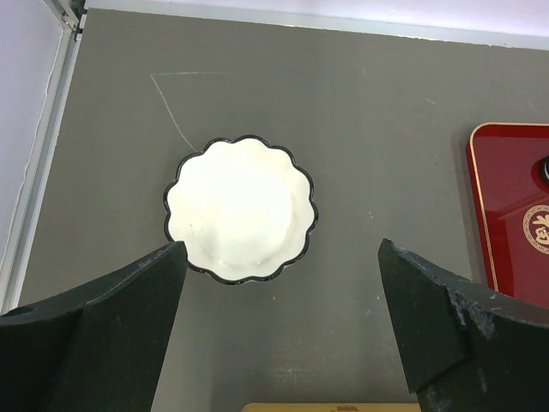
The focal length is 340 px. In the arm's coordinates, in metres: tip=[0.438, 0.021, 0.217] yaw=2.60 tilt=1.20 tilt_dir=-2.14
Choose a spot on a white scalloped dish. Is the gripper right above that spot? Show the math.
White scalloped dish: pixel (241, 208)
Where the gripper would land: (268, 289)
Error right in the image ≈ -0.028 m
Error up in the image ≈ 0.078 m
Image right, in the arm's axes = (cos(yaw), sin(yaw)) = (cos(2.60), sin(2.60)) = (-0.857, 0.516)
Image up, in the arm's axes = (-sin(yaw), cos(yaw)) = (-0.516, -0.857)
Move = error right × image right + error up × image up = -0.028 × (-0.857, 0.516) + 0.078 × (-0.516, -0.857) = (-0.016, -0.081) m
New position = tip + move = (0.438, 0.021) + (-0.016, -0.081) = (0.422, -0.060) m
Length of the move = √((-0.016)² + (-0.081)²) = 0.083 m
Lined up (within 0.02 m)? 0.083 ≥ 0.02, so no
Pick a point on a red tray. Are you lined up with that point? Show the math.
Red tray: pixel (506, 154)
Where the gripper would land: (268, 289)
Error right in the image ≈ 0.277 m
Error up in the image ≈ 0.155 m
Image right, in the arm's axes = (cos(yaw), sin(yaw)) = (cos(2.60), sin(2.60)) = (-0.857, 0.516)
Image up, in the arm's axes = (-sin(yaw), cos(yaw)) = (-0.516, -0.857)
Move = error right × image right + error up × image up = 0.277 × (-0.857, 0.516) + 0.155 × (-0.516, -0.857) = (-0.317, 0.010) m
New position = tip + move = (0.438, 0.021) + (-0.317, 0.010) = (0.121, 0.031) m
Length of the move = √((-0.317)² + 0.010²) = 0.317 m
Lined up (within 0.02 m)? 0.317 ≥ 0.02, so no
